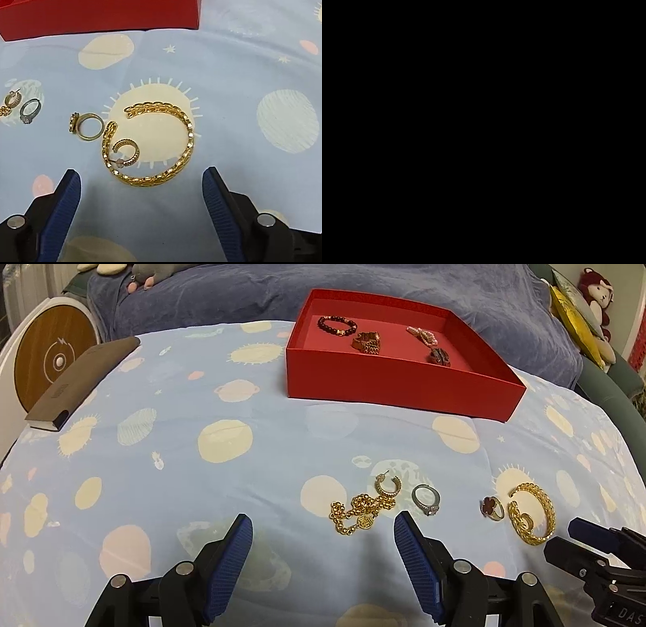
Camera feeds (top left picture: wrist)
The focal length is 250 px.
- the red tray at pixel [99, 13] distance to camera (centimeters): 20.4
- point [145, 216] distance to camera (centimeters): 13.4
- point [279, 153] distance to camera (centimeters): 14.1
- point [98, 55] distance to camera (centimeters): 20.7
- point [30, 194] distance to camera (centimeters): 14.8
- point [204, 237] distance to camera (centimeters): 12.4
